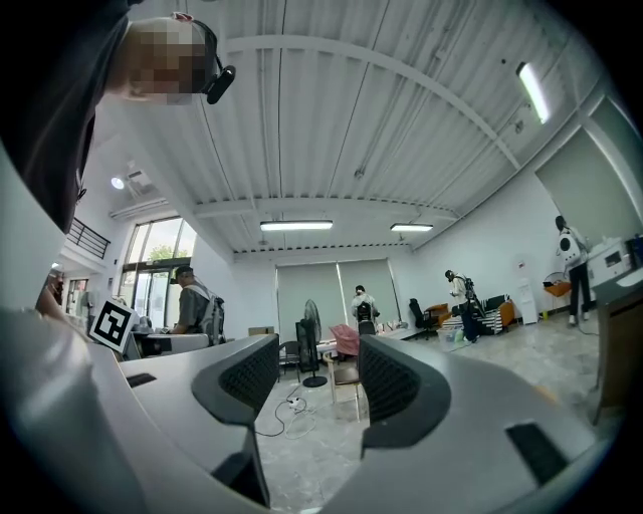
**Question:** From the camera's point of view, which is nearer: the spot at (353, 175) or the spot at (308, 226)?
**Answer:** the spot at (353, 175)

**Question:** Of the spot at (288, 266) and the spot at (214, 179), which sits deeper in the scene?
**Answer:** the spot at (288, 266)

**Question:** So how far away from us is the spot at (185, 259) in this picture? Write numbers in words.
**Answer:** three hundred sixty-seven centimetres

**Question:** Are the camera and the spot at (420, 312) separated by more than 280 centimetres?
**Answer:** yep

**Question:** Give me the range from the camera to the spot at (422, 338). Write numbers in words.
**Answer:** three hundred twenty-two centimetres

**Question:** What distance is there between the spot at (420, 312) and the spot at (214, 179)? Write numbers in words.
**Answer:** five hundred twenty-four centimetres

